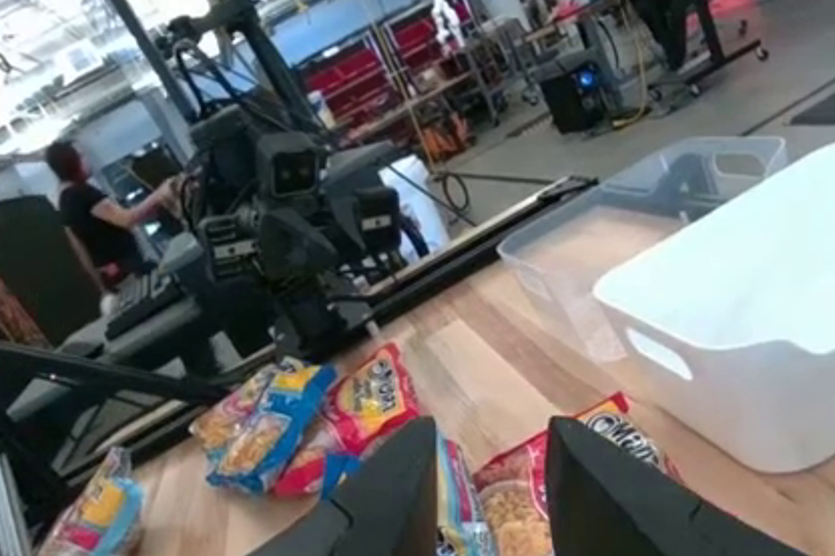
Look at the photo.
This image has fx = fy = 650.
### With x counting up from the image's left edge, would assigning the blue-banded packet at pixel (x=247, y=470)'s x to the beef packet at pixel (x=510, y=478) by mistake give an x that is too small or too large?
too small

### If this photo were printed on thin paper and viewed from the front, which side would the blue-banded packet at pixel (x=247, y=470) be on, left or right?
left

